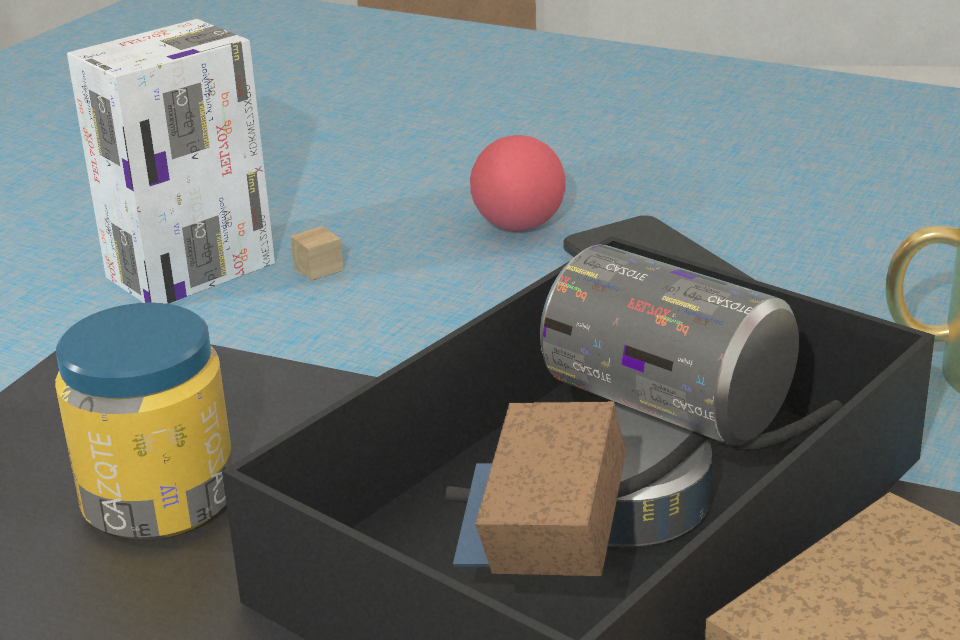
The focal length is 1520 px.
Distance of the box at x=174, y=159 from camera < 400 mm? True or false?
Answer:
false
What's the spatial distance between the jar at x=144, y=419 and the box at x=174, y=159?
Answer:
275 mm
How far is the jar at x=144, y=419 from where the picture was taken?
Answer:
727 mm
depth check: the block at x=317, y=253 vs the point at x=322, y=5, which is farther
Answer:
the point at x=322, y=5
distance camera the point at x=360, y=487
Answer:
759 mm
